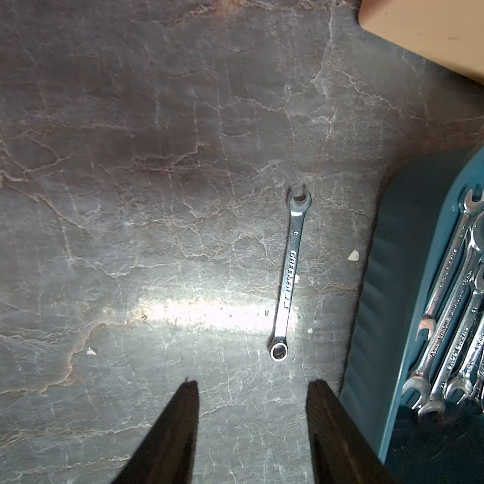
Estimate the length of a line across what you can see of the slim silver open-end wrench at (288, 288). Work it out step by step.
Actual size: about 11.7 cm
Edge pixels: (279, 361), (300, 194)
Apparent size = sqrt((300 - 279)^2 + (361 - 194)^2) = 168 px
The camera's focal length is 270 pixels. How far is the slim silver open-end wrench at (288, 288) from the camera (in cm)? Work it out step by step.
Distance from the camera = focal length * actual size / apparent size = 270 * 11.7 / 168 = 18.8 cm
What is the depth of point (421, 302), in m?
0.14
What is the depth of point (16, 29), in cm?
13.5
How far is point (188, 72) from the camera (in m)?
0.15
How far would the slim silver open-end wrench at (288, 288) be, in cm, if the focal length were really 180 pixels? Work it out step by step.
Distance from the camera = focal length * actual size / apparent size = 180 * 11.7 / 168 = 12.5 cm
